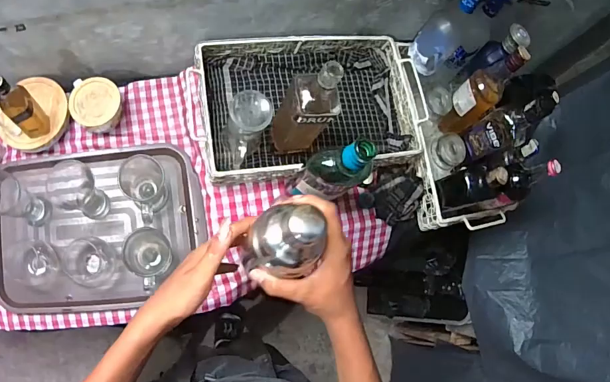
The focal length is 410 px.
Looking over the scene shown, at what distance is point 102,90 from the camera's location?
675mm

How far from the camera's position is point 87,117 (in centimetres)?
65.8

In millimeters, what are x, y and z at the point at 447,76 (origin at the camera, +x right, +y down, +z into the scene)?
(339, -246, 876)

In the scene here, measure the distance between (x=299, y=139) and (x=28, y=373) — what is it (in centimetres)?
128.6

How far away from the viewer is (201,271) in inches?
15.19

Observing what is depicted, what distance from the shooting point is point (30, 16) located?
50.1cm

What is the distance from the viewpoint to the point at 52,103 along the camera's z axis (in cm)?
65.7

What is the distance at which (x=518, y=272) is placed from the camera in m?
0.872

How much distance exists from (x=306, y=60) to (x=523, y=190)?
0.500 m

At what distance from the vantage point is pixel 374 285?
1342mm

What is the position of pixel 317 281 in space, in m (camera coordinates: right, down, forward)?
(0.015, 0.090, 0.407)

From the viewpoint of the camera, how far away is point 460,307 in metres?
1.016

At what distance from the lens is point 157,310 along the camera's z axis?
1.223ft

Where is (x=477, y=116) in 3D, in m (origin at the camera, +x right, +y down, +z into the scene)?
(0.378, -0.146, 0.814)

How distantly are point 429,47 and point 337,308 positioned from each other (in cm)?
56.1
